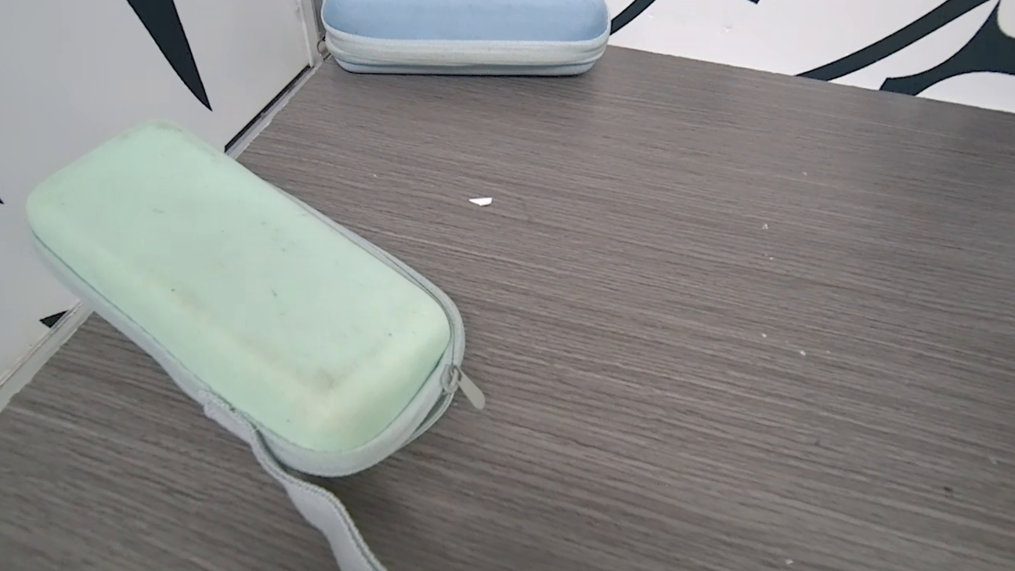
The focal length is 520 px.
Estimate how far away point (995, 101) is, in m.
0.368
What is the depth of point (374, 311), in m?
0.171
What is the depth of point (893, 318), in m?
0.227
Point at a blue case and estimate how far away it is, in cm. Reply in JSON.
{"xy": [463, 12], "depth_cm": 31.4}
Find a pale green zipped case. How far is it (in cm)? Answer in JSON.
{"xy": [232, 294], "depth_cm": 16.7}
